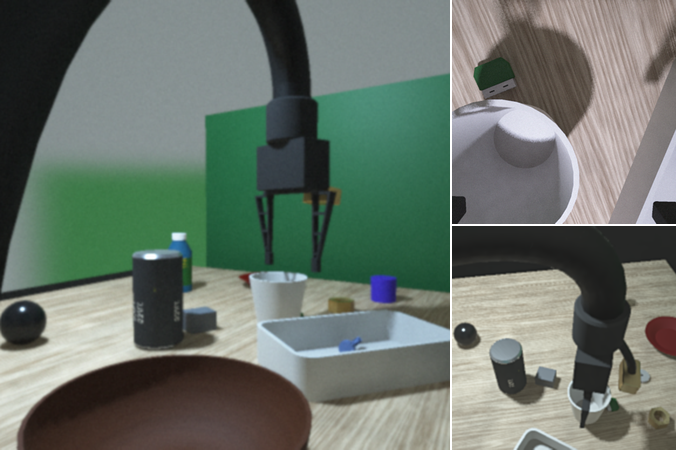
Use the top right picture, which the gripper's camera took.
Input: Work out how far the surface at (654, 125) is from the cup at (501, 164). Tell me briefly.
Output: Just about 132 millimeters.
Input: Tell me the distance from the camera to the plug at (494, 77). Tell me briefly.
Output: About 171 millimeters from the camera.
Input: how far is the plug at (494, 77) from the surface at (671, 194) in real life
Tell me briefly.
Output: Estimated: 187 millimeters.
Input: Checking: how far is the cup at (501, 164) from my camera right now? Tell me briefly.
Output: The cup at (501, 164) sits about 181 millimeters away.
